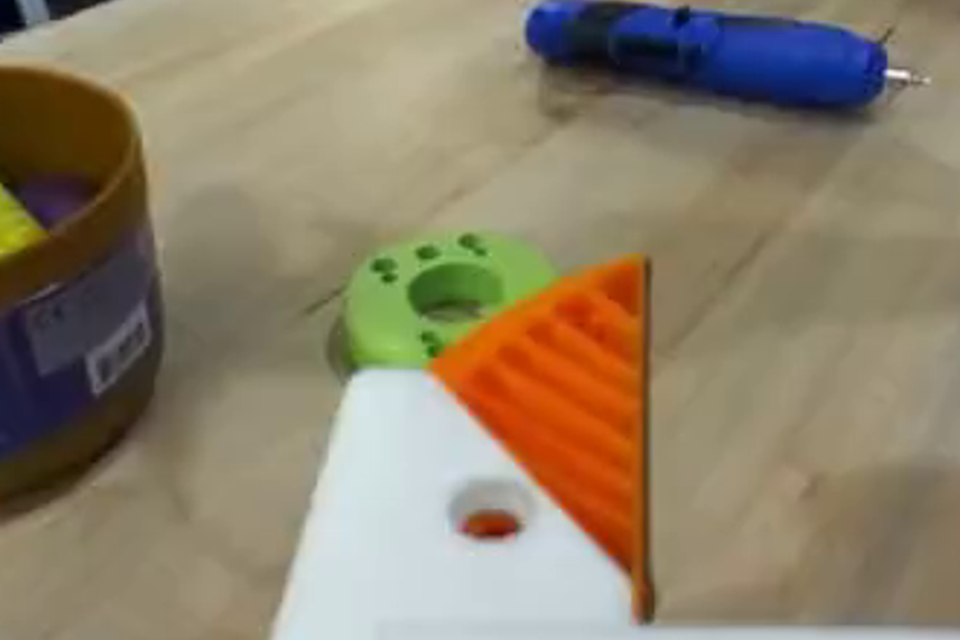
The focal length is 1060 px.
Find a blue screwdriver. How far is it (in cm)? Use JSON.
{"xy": [752, 56], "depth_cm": 58.0}
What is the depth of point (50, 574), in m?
0.328
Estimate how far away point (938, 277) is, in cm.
48.0
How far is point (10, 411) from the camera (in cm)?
32.2
